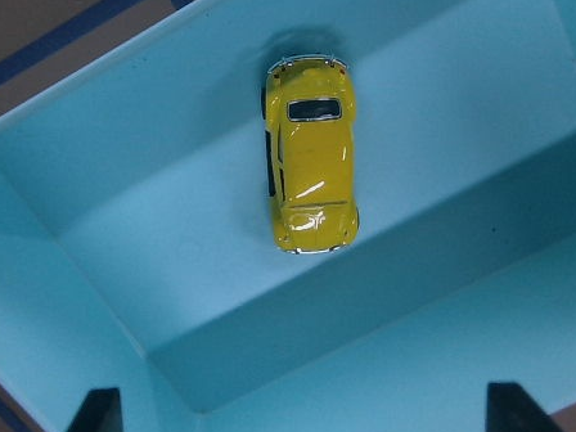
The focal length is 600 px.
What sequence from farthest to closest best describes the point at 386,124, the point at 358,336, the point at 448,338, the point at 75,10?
1. the point at 358,336
2. the point at 448,338
3. the point at 386,124
4. the point at 75,10

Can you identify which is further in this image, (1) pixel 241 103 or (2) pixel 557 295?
(2) pixel 557 295

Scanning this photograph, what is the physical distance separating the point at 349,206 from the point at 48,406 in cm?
17.2

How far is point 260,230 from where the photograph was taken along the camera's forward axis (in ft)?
1.136

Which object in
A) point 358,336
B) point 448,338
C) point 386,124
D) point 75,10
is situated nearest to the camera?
point 75,10

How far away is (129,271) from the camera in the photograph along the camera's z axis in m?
0.350

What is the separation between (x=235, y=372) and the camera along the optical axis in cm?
38.5

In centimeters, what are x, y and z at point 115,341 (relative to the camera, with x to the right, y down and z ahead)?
(-10.2, 7.4, 35.1)

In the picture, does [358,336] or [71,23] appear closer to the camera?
[71,23]

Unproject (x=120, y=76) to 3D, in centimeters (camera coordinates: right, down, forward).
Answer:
(-8.7, -7.2, 30.1)

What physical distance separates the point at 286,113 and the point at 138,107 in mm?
81

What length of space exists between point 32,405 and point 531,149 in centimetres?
28.6

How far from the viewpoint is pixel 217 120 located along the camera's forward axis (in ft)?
1.036

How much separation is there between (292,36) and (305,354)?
196 millimetres

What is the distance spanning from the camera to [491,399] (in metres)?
0.145

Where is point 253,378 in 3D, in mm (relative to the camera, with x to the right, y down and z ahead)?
(-22, 104, 388)

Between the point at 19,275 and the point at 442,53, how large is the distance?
244mm

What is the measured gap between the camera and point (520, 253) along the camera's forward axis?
36.5 centimetres

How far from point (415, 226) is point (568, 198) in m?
0.088

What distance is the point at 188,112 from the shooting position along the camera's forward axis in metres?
0.312

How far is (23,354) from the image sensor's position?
27.2 cm

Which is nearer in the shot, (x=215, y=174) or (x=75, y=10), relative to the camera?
(x=75, y=10)

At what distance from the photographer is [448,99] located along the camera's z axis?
12.71 inches
